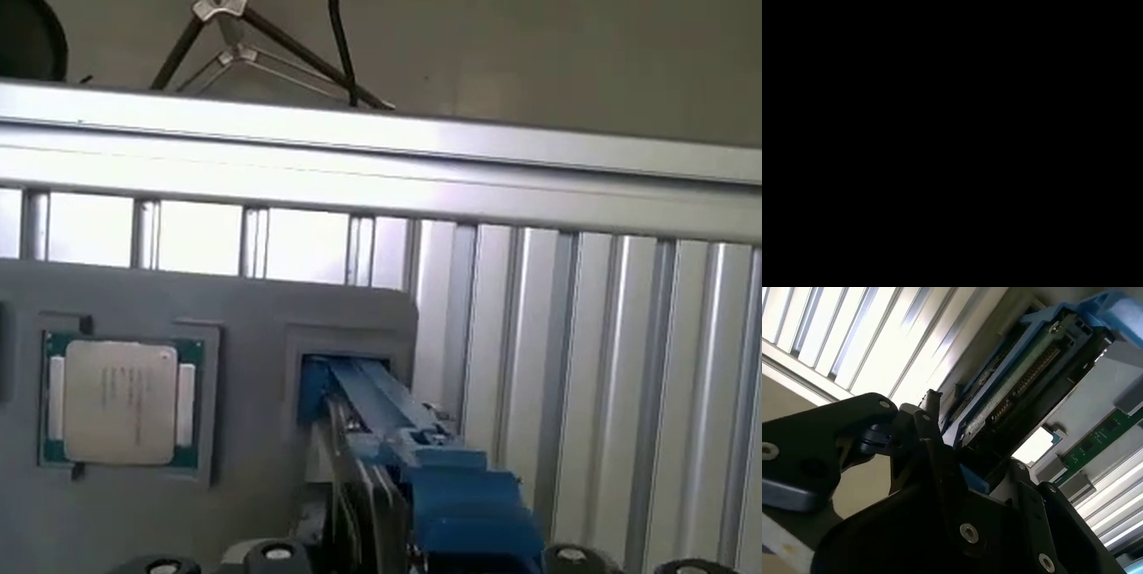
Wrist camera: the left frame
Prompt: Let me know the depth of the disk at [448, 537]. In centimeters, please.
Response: 9.8 centimeters

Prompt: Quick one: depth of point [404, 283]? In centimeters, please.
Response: 25.2 centimeters

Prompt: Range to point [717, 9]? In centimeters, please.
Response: 112.7 centimeters

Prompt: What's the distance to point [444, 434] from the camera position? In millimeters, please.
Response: 137 millimeters

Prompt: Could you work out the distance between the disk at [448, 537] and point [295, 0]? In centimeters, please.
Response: 106.9 centimeters

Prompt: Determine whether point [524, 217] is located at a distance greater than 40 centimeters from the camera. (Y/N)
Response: N

